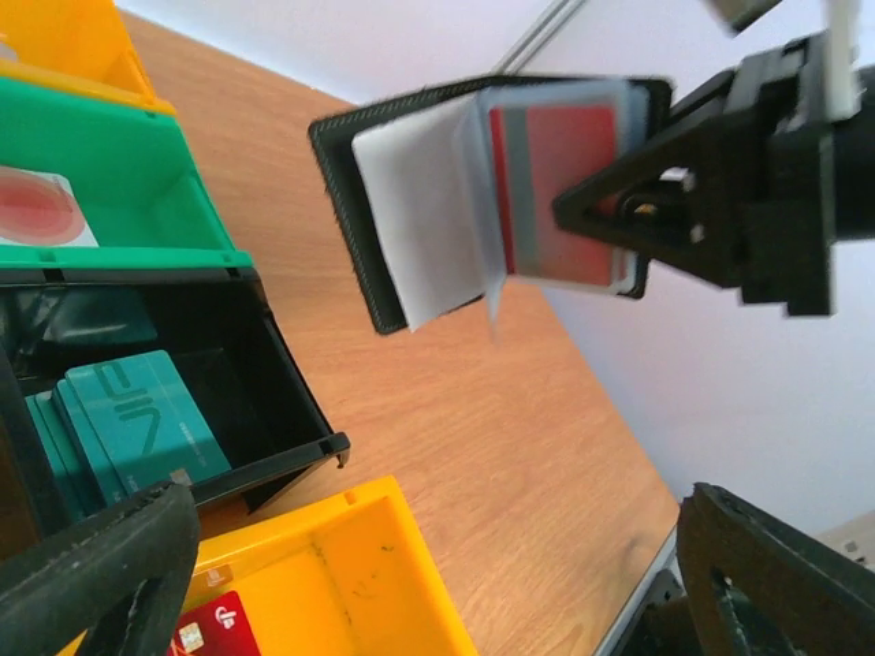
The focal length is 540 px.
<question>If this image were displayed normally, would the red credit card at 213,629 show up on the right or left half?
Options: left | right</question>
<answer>left</answer>
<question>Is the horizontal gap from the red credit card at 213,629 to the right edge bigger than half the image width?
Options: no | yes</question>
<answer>yes</answer>
